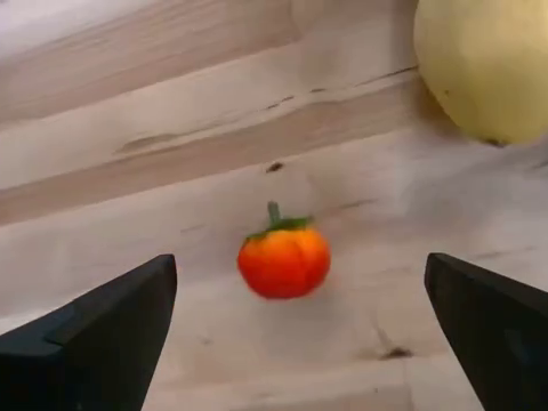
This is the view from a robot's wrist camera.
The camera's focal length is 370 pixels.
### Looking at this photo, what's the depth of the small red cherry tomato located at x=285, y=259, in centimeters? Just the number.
13.0

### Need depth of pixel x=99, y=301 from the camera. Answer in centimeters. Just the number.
7.4

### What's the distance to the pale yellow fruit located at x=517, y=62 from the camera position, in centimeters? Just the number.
9.4

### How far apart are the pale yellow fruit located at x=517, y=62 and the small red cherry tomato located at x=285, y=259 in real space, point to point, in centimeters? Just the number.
8.8

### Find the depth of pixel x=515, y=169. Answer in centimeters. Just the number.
13.8

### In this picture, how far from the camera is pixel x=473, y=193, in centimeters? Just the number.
14.1

